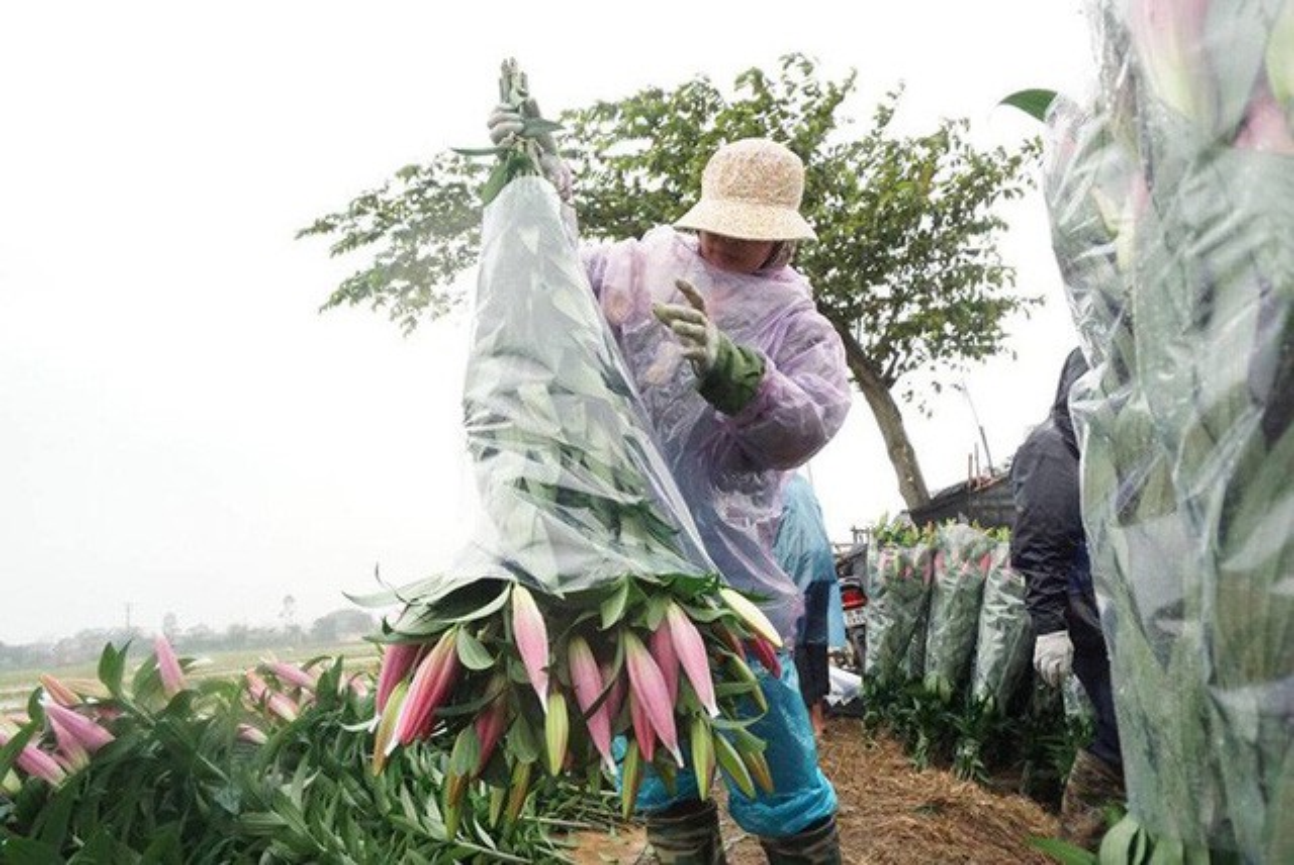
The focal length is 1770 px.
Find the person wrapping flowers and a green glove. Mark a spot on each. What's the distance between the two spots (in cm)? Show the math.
Person wrapping flowers: pixel (732, 441), depth ≈ 321.5 cm
Green glove: pixel (712, 352), depth ≈ 293.4 cm
Gap across the image ≈ 15.6 cm
Depth gap = 321.5 - 293.4 = 28.1 cm
Distance = √(gap across the image² + depth gap²) = √(15.6² + 28.1²) = 32.1 cm
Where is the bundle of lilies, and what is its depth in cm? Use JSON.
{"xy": [563, 556], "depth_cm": 264.5}
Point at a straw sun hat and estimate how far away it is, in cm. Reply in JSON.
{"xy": [751, 193], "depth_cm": 327.7}
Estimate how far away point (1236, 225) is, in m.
1.916
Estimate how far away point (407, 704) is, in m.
2.533
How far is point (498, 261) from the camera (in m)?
2.873
